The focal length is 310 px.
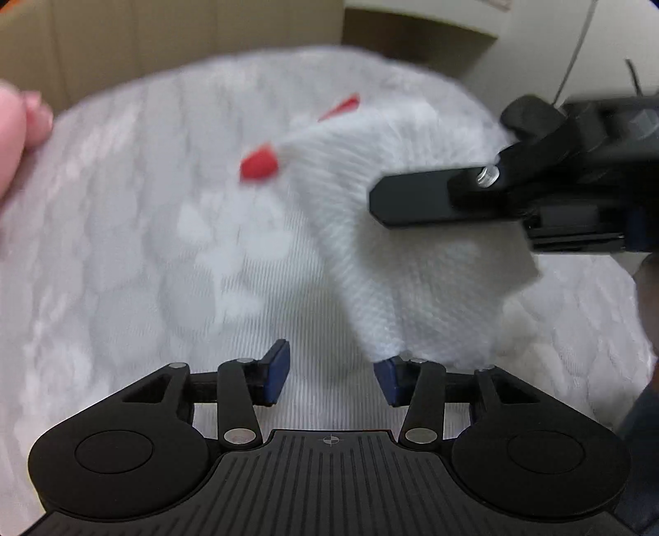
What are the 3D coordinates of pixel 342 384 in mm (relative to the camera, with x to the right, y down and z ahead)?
(8, 77, 208)

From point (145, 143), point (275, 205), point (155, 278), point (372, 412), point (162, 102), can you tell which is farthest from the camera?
point (162, 102)

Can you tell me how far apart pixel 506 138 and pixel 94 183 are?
25.35 inches

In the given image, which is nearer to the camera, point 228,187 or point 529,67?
point 228,187

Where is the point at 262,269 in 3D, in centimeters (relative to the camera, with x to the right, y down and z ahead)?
(-5.6, -0.4, 25.2)

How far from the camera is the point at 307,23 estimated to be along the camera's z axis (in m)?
0.589

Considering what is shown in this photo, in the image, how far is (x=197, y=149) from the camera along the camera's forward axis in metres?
0.337

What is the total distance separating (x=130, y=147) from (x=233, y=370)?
15.63 inches

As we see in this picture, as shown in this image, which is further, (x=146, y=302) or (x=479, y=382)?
(x=146, y=302)

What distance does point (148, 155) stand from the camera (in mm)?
326

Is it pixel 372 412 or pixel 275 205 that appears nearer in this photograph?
pixel 372 412

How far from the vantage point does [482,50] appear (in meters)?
1.078

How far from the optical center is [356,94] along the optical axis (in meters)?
0.457

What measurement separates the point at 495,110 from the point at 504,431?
1616mm

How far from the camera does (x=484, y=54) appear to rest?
1088 mm

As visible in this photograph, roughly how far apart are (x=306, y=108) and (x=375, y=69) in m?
0.248

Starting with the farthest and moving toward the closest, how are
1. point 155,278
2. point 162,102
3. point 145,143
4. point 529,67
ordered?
point 529,67
point 162,102
point 145,143
point 155,278

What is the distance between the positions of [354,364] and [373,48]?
1.691 m

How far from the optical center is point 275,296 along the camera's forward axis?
0.241 meters

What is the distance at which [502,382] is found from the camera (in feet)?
0.271

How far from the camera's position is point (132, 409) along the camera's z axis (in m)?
0.062

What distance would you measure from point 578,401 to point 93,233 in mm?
514

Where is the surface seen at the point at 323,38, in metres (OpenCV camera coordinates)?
(-0.019, -0.616, 0.640)
